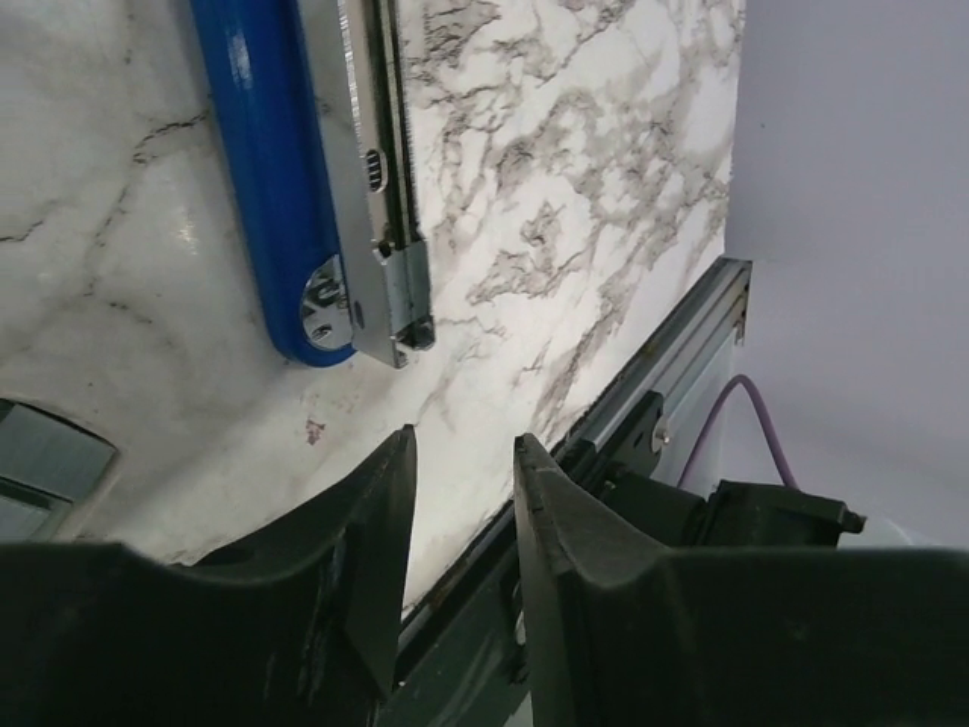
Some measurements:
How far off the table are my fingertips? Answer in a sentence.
To bring its tips level with the table, the hand must descend 2.2 inches.
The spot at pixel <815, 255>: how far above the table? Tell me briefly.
The spot at pixel <815, 255> is 2.5 inches above the table.
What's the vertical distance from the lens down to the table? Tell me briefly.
The lens's height over the table is 5.4 inches.
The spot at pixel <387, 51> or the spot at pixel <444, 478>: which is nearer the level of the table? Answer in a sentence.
Of the spot at pixel <387, 51> and the spot at pixel <444, 478>, the spot at pixel <444, 478> is lower.
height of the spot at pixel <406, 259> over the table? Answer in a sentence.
Measured up from the table, the spot at pixel <406, 259> is at 1.3 inches.
